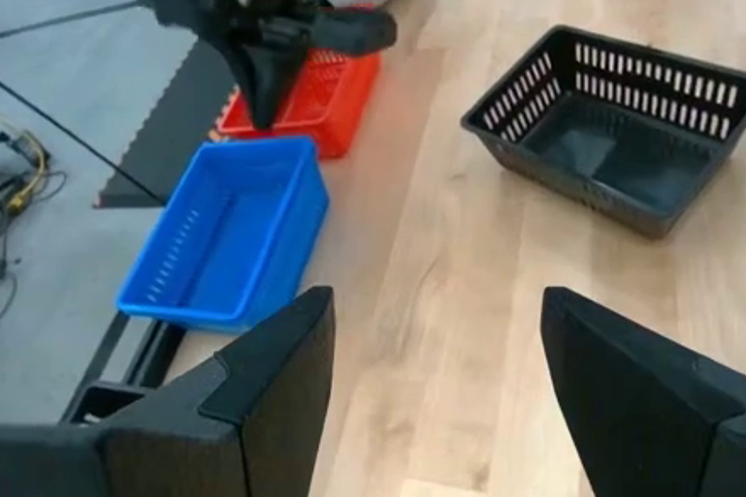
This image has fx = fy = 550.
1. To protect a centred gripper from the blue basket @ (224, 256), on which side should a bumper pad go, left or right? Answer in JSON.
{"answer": "left"}
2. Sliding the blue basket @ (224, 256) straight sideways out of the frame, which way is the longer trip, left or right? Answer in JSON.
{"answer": "right"}
